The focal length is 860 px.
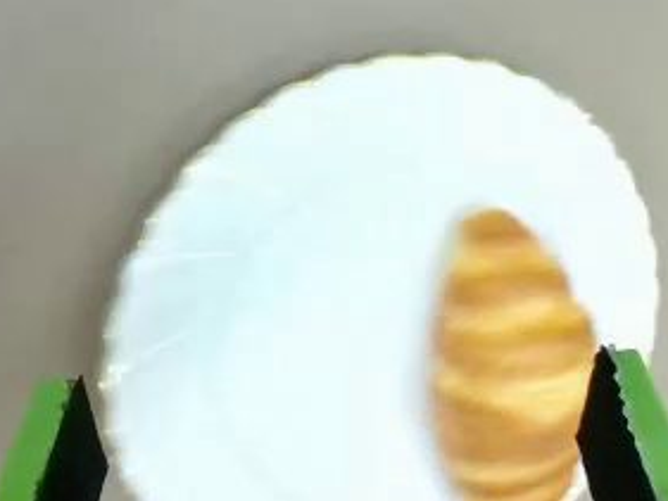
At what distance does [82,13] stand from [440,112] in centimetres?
12.9

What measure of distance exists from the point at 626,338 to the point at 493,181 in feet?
0.32

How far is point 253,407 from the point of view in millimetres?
313

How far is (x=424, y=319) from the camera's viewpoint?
12.89 inches

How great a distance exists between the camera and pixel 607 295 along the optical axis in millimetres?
346

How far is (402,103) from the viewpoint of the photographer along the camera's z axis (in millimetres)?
297

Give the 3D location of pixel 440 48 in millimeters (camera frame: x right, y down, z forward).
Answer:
(40, -74, 310)

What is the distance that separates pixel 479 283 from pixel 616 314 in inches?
3.15

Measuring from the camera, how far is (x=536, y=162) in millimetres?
321

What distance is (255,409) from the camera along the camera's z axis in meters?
0.31

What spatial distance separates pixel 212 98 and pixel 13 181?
73 millimetres

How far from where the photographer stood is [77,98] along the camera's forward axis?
0.27m

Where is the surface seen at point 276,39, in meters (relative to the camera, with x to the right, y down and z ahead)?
(-0.019, -0.072, 0.290)

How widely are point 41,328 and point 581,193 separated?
209mm

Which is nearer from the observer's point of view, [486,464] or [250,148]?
[250,148]

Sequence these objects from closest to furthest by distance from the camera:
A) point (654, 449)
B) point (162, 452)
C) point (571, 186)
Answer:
1. point (654, 449)
2. point (162, 452)
3. point (571, 186)

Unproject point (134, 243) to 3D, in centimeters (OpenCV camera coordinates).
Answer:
(-6.8, -0.2, 29.2)

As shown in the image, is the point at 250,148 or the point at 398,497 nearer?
the point at 250,148

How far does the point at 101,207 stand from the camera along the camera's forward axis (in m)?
0.28

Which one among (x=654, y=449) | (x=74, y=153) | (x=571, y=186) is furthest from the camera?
(x=571, y=186)

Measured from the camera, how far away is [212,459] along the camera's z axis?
311 millimetres

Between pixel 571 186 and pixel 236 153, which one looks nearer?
pixel 236 153

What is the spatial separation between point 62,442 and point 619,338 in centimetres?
28.1
